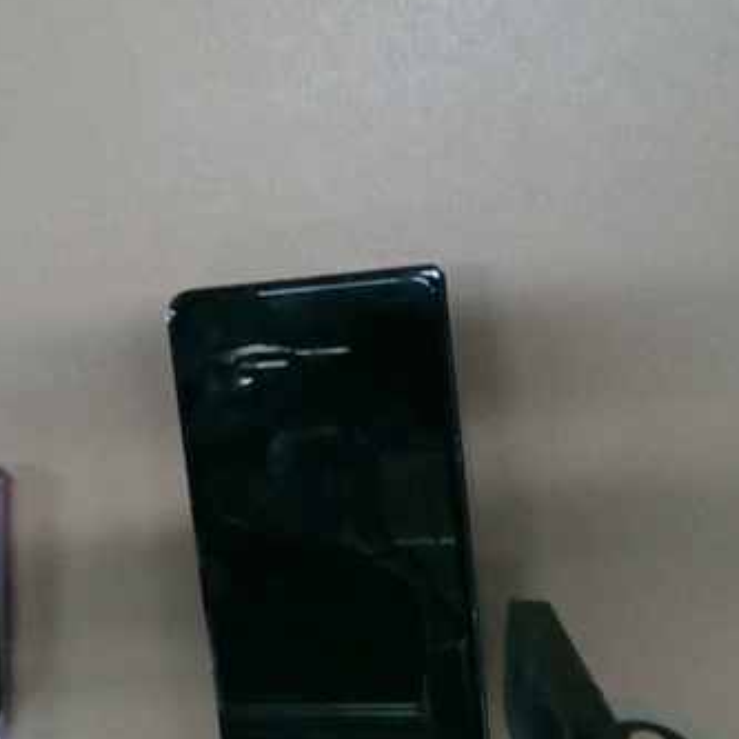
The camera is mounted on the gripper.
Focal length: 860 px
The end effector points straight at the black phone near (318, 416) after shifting 13 mm to the right and 28 mm up.
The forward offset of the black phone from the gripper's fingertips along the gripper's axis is 51 mm.
